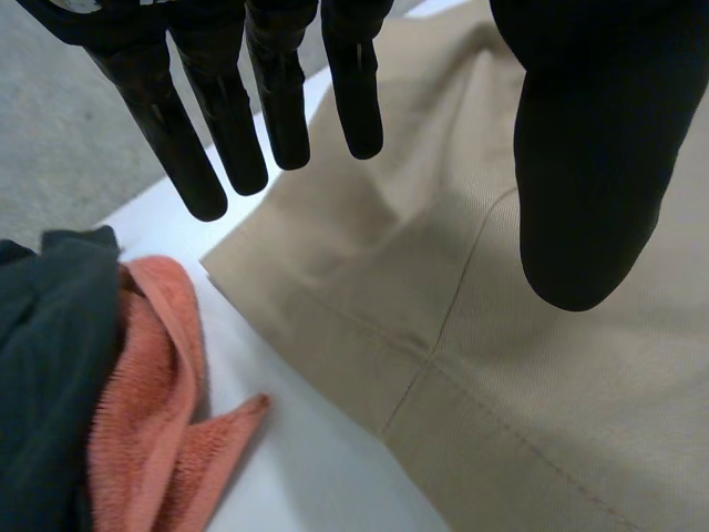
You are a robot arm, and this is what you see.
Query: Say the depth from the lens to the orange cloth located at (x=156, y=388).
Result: Around 0.179 meters.
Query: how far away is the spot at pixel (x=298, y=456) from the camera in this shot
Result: Around 0.153 meters.
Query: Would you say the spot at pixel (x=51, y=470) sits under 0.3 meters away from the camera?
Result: Yes.
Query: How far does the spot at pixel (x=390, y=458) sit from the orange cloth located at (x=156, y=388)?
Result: Around 0.102 meters.
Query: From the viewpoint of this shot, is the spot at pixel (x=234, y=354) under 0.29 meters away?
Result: Yes.
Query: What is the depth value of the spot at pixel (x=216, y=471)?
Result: Around 0.153 meters.
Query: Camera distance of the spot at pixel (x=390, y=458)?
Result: Around 0.140 meters.
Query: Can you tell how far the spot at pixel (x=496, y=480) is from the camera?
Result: Around 0.121 meters.
